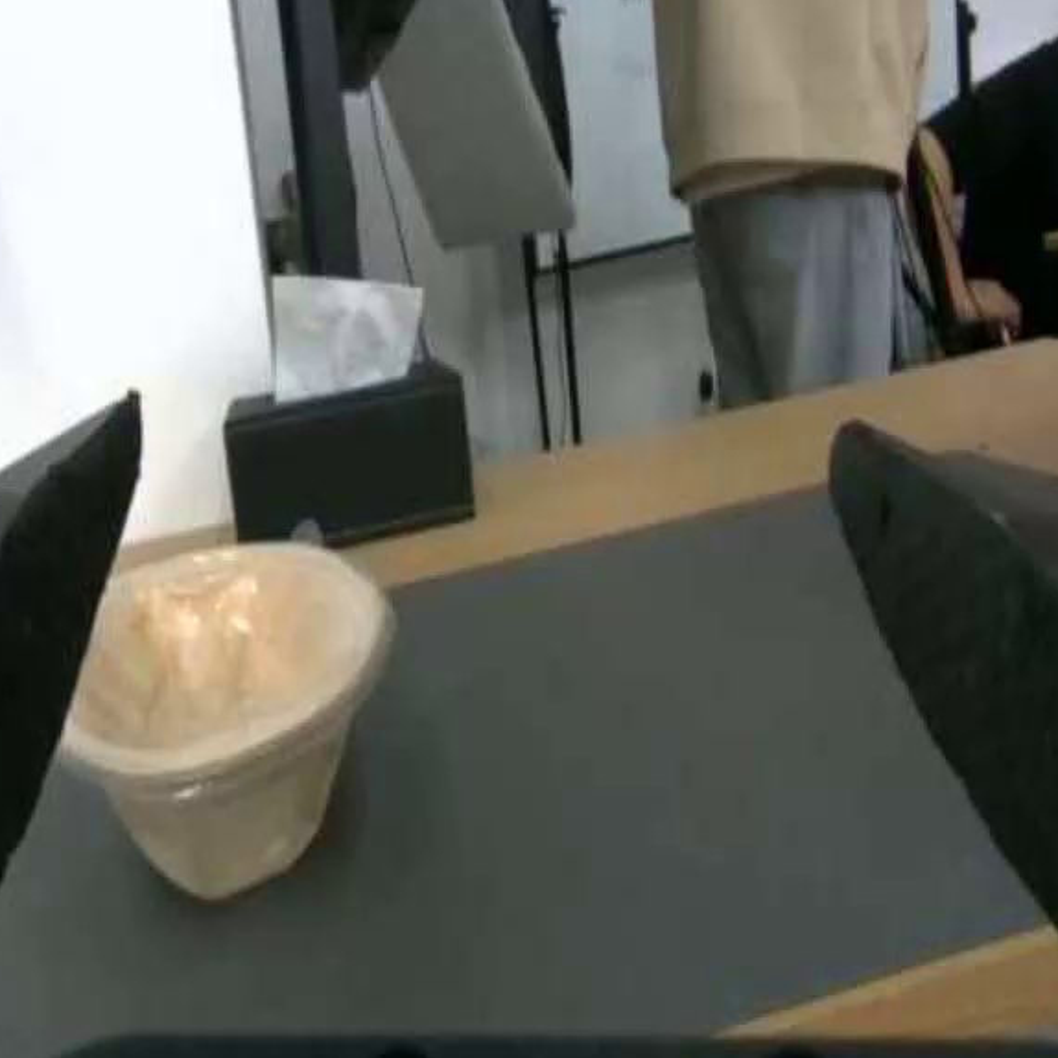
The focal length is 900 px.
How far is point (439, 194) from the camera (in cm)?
218.8
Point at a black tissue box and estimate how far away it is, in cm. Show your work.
Location: (362, 465)
Opposite edges: (230, 485), (467, 436)
Size in pixels = sqrt((467 - 230)^2 + (485 - 436)^2) = 242 px
Actual size: about 19.6 cm
Distance = focal length * actual size / size in pixels = 900 * 19.6 / 242 = 72.9 cm
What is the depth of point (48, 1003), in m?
0.330
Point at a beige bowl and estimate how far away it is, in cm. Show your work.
Location: (233, 664)
Opposite edges: (153, 862), (276, 547)
Size in pixels = sqrt((276 - 153)^2 + (862 - 547)^2) = 338 px
Actual size: about 16.4 cm
Distance = focal length * actual size / size in pixels = 900 * 16.4 / 338 = 43.7 cm
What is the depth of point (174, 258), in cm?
86.8
